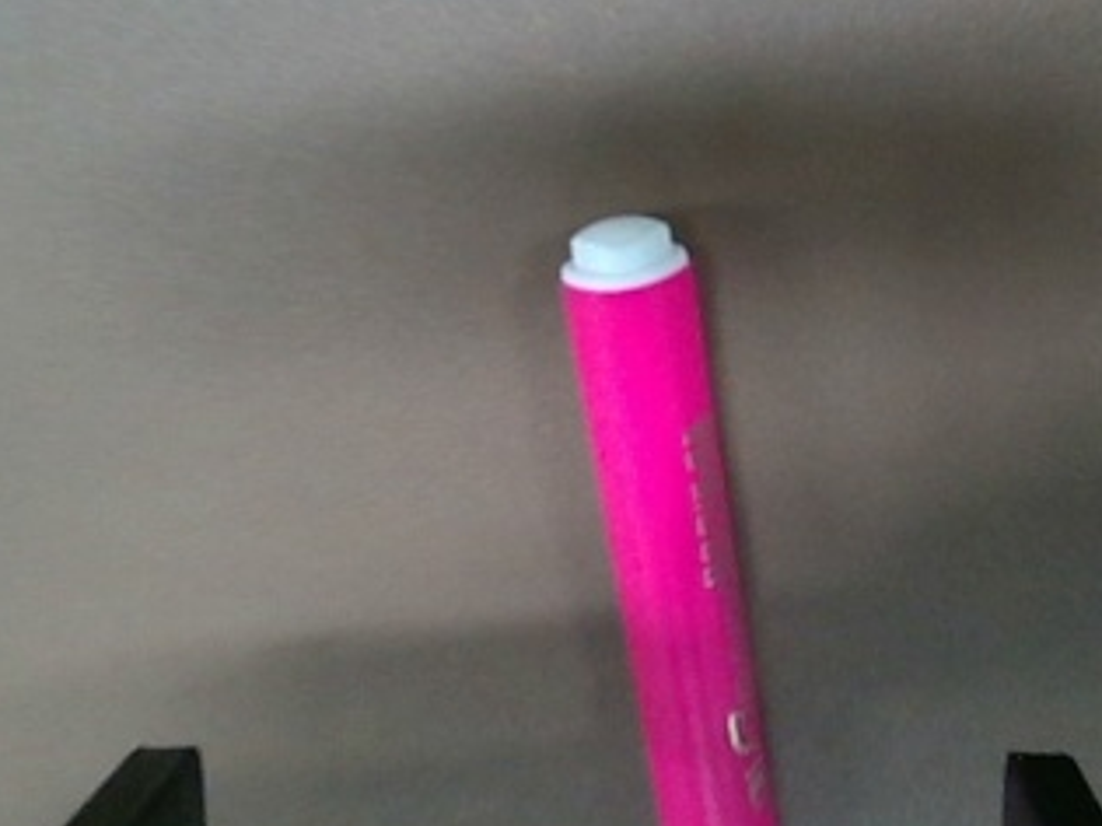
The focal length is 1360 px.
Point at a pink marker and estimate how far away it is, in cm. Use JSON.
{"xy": [631, 288], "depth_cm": 15.1}
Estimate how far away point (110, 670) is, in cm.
17.6
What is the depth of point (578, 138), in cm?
15.7
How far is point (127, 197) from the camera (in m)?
0.16
